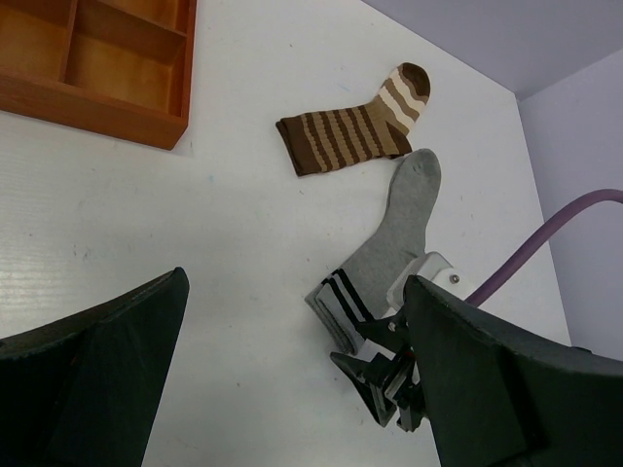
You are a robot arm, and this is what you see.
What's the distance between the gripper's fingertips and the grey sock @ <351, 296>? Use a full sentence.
Right now, the grey sock @ <351, 296> is 28.7 cm from the gripper tips.

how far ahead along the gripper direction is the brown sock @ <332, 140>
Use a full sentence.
The brown sock @ <332, 140> lies ahead of the gripper tips, along the gripper axis, by 30.3 cm.

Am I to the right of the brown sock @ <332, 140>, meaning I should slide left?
no

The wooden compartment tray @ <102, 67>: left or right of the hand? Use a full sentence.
From the hand's current position, the wooden compartment tray @ <102, 67> is to the left.

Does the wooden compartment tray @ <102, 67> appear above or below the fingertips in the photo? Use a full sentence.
The wooden compartment tray @ <102, 67> appears above the fingertips in the photo.

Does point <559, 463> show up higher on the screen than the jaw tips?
No.

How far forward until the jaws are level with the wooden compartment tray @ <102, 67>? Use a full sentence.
In the gripper's forward direction, the gap from the tips to the wooden compartment tray @ <102, 67> measures 23.6 cm.

